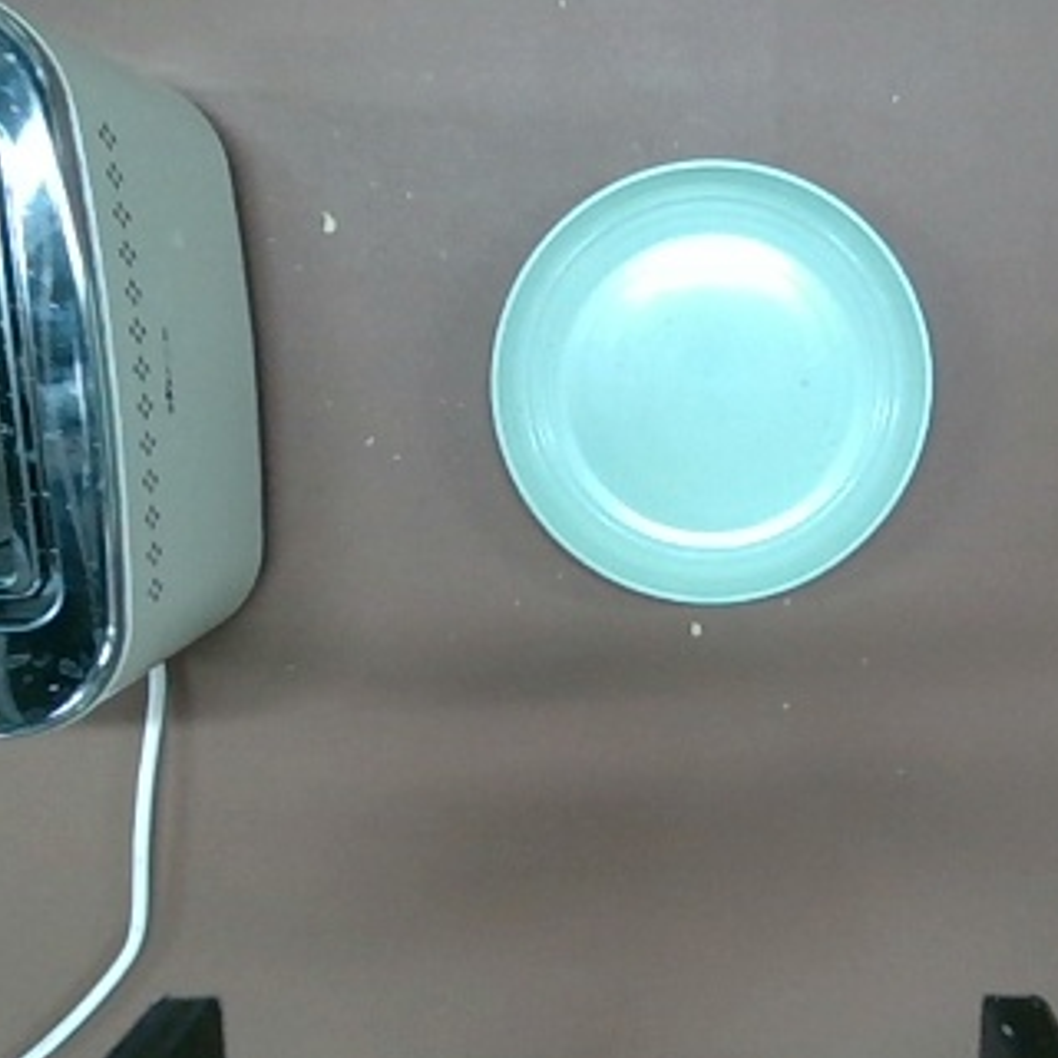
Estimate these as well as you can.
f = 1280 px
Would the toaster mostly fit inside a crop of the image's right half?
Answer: no
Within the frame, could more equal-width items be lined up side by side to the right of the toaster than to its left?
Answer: yes
